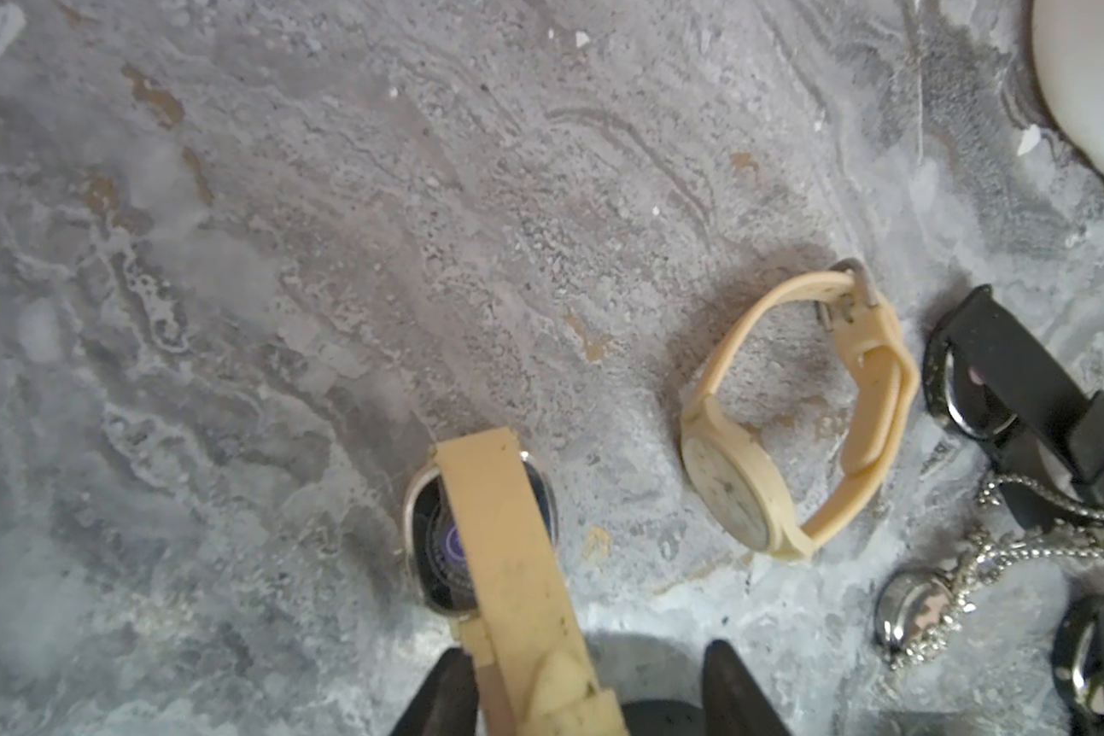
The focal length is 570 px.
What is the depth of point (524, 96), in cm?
13.1
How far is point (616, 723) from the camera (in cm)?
8.7
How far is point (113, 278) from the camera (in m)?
0.11
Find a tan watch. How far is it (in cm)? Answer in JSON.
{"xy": [731, 470], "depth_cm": 12.4}
